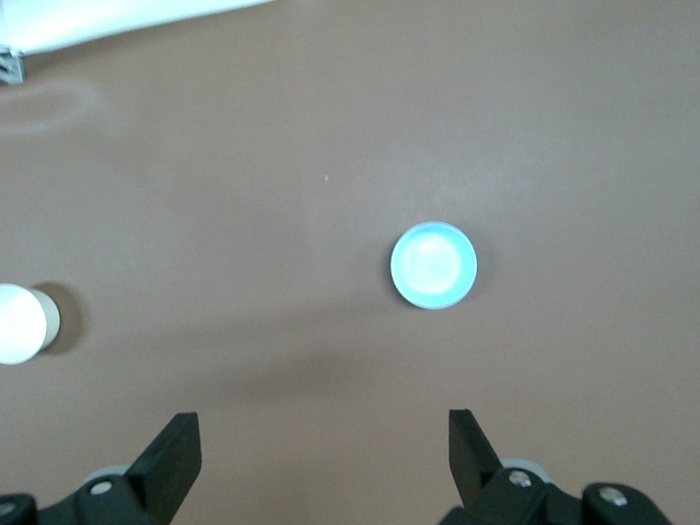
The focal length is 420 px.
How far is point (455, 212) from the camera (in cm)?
63.3
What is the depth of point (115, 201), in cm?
66.6
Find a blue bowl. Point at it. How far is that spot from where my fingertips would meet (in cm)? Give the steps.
Where the fingertips would meet: pixel (324, 418), depth ≈ 16.4 cm
Blue bowl: pixel (433, 256), depth ≈ 63.4 cm
Ahead = object depth - fingertip depth = 63.4 - 16.4 = 47.0 cm
Right of the fingertips ≈ 13.2 cm
Down from the fingertips ≈ -7.1 cm
Distance = √(ahead² + right² + down²) = √(47.0² + 13.2² + (-7.1)²) = 49.3 cm
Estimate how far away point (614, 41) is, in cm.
60.4
